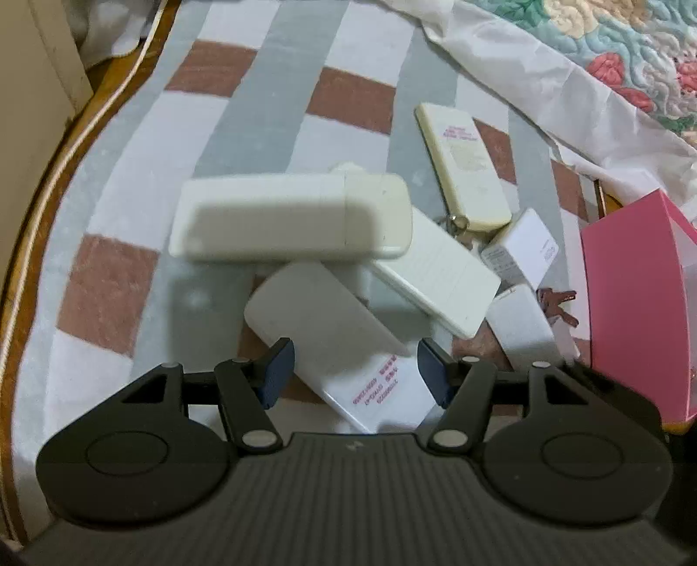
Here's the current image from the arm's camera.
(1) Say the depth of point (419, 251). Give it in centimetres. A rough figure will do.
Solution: Roughly 20 cm.
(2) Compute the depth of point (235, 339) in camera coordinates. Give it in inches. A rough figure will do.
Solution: Close to 7 in.
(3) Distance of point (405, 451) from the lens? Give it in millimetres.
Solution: 57 mm or so.
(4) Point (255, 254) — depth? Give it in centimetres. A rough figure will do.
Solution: I'd estimate 18 cm.
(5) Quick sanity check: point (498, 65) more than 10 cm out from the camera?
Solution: yes
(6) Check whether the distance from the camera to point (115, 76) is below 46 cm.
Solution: yes
